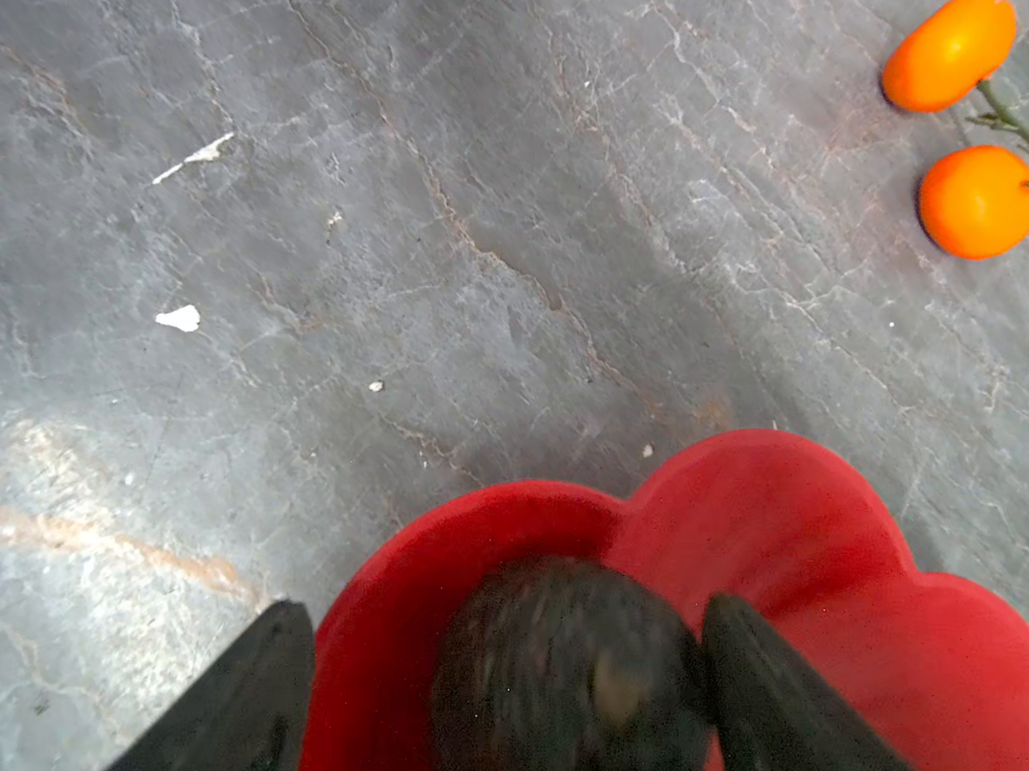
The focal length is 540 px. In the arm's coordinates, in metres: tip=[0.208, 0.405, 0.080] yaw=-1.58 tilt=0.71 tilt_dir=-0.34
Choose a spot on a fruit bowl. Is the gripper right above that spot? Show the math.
Fruit bowl: pixel (759, 519)
Where the gripper would land: (467, 584)
Error right in the picture: about 0.085 m
Error up in the picture: about 0.008 m
Picture right, in the arm's axes = (cos(yaw), sin(yaw)) = (cos(-1.58), sin(-1.58)) = (-0.009, -1.000)
Picture up, in the arm's axes = (-sin(yaw), cos(yaw)) = (1.000, -0.009)
Move = error right * picture right + error up * picture up = 0.085 * (-0.009, -1.000) + 0.008 * (1.000, -0.009) = (0.007, -0.085) m
New position = tip + move = (0.208, 0.405) + (0.007, -0.085) = (0.215, 0.320) m
Distance to move = sqrt(0.007^2 + (-0.085)^2) = 0.085 m
Lined up (within 0.02 m)? 0.085 >= 0.02, so no
